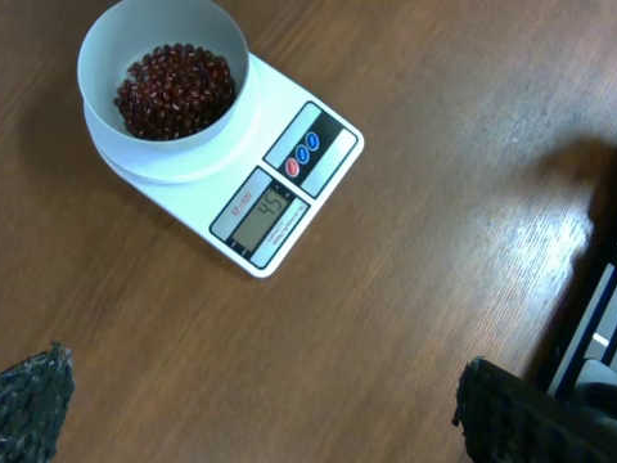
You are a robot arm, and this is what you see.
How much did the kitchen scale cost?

Can't tell from the photo.

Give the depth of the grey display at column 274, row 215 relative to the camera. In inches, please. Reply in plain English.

Looking through the camera, the grey display at column 274, row 215 is about 13.4 in away.

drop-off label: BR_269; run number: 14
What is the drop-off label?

BR_269

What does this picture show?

A white bowl of dark red beans sits on a white digital kitchen scale on a brown wooden surface, with dark gripper fingers at the bottom edges.

